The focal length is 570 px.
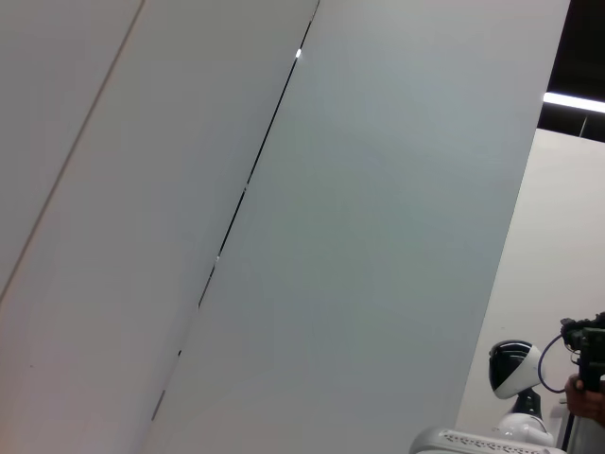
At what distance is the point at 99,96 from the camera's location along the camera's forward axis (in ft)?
1.72

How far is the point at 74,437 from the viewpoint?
2.128 feet

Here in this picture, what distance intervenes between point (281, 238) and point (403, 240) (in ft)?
0.60

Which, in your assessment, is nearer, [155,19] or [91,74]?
[91,74]

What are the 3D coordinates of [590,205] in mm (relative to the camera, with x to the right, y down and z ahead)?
(1307, -106, 2584)

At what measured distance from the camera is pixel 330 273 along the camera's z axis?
85.6 cm

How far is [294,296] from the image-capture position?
853 millimetres

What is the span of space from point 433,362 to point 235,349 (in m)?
0.28

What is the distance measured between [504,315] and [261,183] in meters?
1.87

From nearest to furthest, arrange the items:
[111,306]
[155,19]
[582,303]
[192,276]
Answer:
[155,19], [111,306], [192,276], [582,303]

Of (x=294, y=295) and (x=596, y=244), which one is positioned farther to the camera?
(x=596, y=244)

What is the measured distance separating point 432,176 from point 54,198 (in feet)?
1.85

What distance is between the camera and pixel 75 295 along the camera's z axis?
57.1 centimetres

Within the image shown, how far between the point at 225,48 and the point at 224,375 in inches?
17.82

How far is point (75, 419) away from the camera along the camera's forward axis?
0.64 meters

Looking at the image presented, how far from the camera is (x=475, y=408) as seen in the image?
224.3cm

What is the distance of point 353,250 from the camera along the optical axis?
2.825 ft

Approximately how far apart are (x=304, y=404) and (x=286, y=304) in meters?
0.14

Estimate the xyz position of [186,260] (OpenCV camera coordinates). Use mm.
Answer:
(-149, 42, 786)

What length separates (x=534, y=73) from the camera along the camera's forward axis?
91.1 cm

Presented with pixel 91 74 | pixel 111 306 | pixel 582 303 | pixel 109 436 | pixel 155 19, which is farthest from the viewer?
pixel 582 303

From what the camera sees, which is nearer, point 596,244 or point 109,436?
point 109,436

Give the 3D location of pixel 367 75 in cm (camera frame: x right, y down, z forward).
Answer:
(11.6, -25.2, 94.3)
